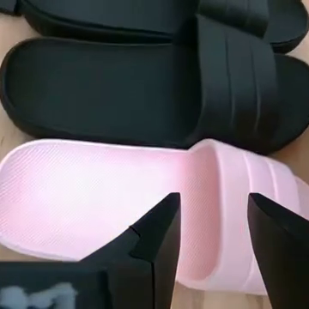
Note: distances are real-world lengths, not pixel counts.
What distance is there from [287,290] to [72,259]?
0.130 meters

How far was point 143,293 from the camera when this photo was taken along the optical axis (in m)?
0.053

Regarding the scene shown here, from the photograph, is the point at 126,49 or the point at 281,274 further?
the point at 126,49

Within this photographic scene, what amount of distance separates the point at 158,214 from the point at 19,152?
0.133 metres

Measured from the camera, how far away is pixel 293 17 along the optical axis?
266 millimetres

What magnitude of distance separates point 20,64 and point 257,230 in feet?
0.645

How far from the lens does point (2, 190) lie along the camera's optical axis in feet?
0.574

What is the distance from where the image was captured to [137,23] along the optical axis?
23.0 cm

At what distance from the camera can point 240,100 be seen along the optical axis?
0.631 feet

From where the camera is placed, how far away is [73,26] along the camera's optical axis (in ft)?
0.730

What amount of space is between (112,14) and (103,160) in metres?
0.124

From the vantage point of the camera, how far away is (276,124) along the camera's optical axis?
0.677ft

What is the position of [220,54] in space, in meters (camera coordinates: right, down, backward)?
(0.048, -0.072, -0.197)

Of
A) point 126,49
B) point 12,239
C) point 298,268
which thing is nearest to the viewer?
point 298,268

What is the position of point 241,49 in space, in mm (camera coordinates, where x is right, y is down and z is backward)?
(66, -80, -204)

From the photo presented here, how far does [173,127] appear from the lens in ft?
0.680

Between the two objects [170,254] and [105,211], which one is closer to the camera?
[170,254]
